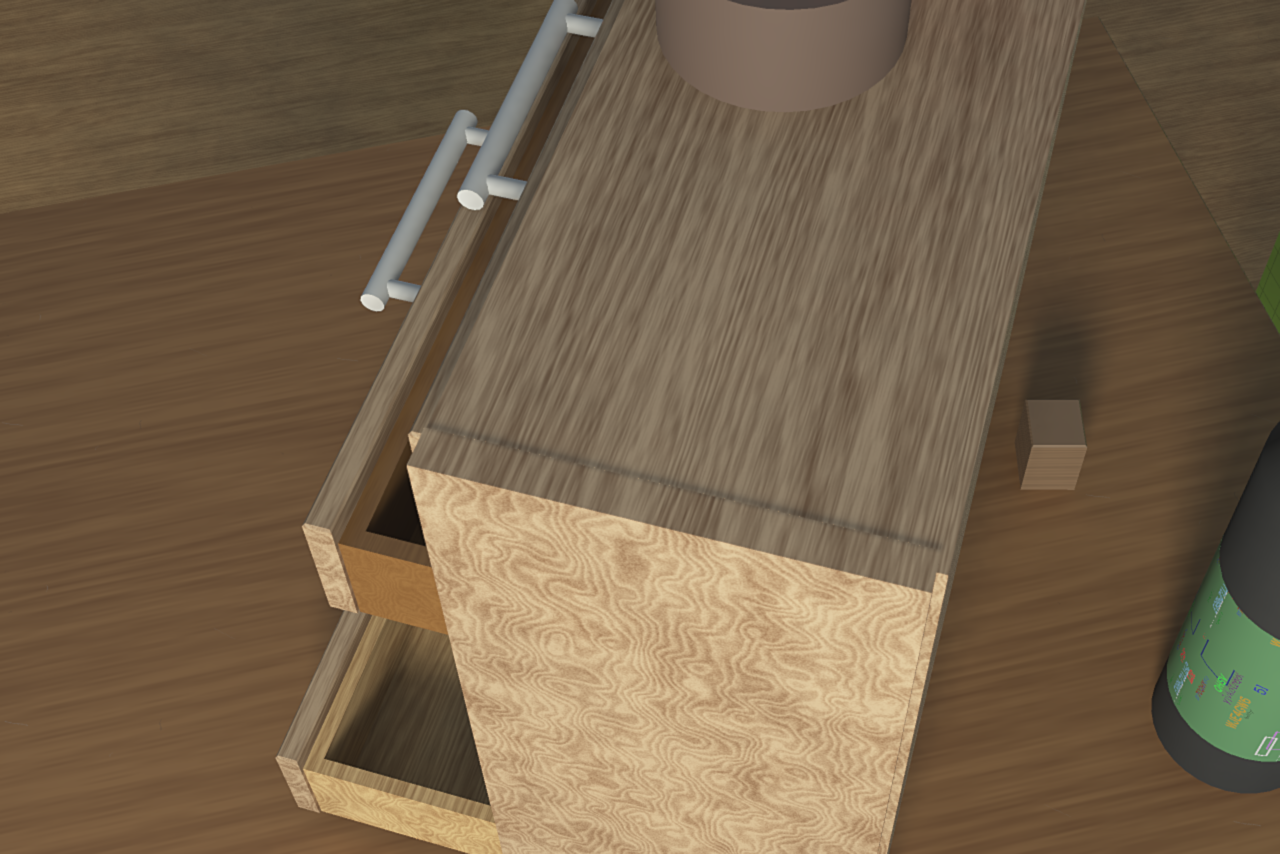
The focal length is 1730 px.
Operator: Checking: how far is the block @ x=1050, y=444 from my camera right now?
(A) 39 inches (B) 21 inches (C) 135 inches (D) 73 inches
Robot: (A)
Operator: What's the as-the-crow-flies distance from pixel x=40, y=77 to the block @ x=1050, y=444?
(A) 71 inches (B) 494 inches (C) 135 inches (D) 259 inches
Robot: (A)
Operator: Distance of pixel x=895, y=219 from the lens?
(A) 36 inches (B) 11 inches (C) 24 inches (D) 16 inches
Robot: (C)
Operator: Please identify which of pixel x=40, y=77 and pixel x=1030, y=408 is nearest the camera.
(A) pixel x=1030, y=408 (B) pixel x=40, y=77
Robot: (A)
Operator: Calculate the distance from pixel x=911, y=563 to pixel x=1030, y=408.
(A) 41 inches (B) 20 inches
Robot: (B)
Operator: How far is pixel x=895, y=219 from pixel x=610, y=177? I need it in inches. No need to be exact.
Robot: 4 inches.
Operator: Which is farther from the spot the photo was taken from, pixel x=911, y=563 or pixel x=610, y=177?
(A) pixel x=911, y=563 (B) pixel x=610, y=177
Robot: (B)
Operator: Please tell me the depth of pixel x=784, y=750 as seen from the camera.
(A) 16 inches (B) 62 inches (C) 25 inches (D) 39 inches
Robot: (C)
